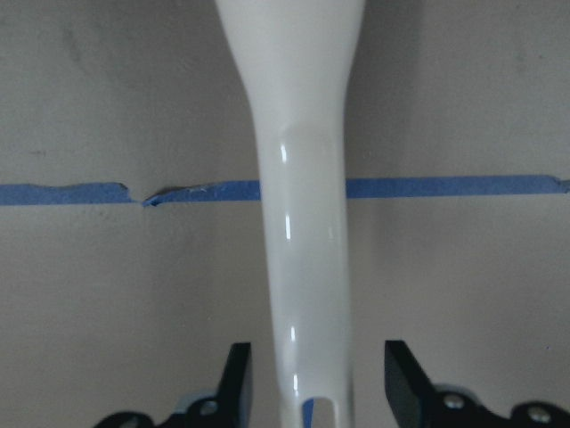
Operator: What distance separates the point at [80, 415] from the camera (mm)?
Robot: 253
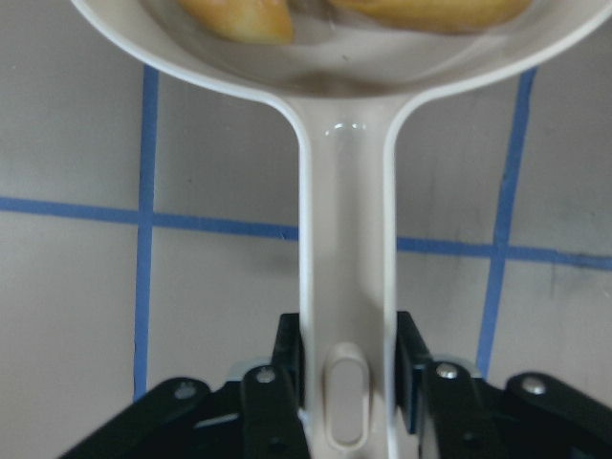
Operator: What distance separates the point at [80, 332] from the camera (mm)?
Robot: 315
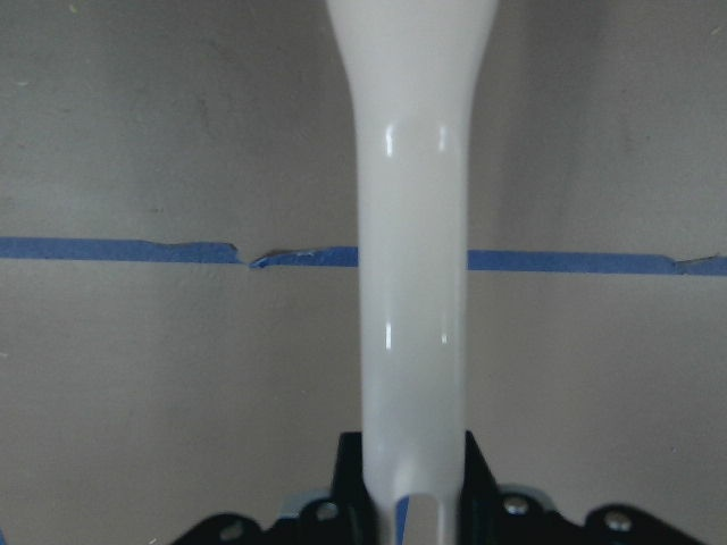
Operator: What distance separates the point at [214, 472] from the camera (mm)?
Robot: 291
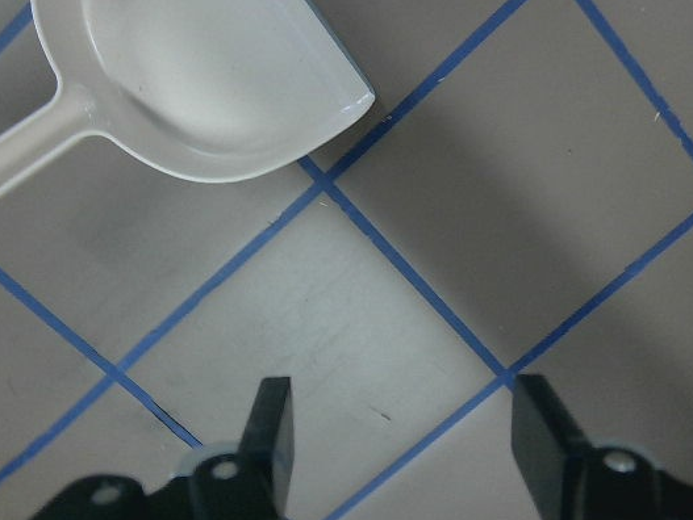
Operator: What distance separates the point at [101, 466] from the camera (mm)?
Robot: 543
